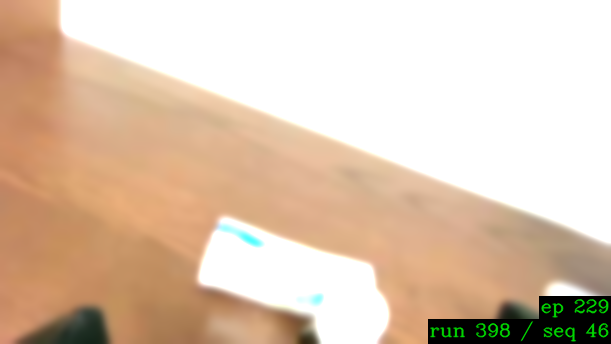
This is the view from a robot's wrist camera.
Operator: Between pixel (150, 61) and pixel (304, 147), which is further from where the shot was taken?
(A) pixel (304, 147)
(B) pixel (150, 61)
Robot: (B)
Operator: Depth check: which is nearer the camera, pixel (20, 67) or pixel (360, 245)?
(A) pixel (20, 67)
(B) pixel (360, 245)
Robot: (B)
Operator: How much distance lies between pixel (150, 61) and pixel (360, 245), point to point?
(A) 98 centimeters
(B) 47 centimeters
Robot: (B)
